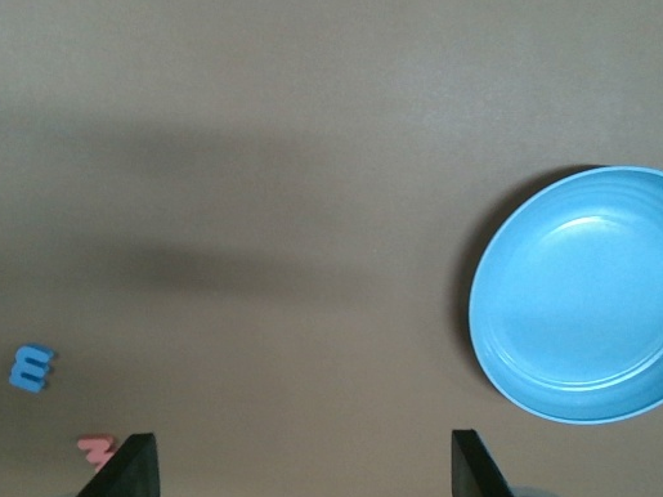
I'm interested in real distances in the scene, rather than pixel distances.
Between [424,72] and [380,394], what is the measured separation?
0.246 metres

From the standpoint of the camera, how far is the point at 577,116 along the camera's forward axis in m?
0.349

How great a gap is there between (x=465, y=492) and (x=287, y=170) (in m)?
0.265

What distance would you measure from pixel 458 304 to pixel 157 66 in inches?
10.85

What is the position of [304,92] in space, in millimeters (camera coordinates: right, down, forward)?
(-18, -108, 345)

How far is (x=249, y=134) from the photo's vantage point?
35.1 cm

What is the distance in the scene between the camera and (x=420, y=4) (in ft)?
1.090

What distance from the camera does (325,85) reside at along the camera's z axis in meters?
0.344

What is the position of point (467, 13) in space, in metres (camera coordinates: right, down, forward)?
(0.092, -0.158, 0.334)

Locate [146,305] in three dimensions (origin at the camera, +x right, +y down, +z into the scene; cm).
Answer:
(-14.1, 4.4, 38.0)

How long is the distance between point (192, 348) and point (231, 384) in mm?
42

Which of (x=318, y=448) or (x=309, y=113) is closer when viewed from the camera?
(x=309, y=113)

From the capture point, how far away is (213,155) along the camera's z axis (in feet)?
1.162

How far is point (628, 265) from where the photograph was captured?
1.208 ft

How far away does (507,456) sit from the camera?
41.2 cm

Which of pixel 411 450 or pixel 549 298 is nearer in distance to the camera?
pixel 549 298

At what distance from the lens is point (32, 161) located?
0.355 meters

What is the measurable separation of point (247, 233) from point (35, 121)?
0.165 meters

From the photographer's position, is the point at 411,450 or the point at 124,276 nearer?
the point at 124,276

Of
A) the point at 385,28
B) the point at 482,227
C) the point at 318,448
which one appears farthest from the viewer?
the point at 318,448

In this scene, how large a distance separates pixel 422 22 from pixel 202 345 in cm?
28.4

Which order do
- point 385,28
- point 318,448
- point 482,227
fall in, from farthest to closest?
point 318,448 > point 482,227 > point 385,28

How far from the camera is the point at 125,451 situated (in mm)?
136
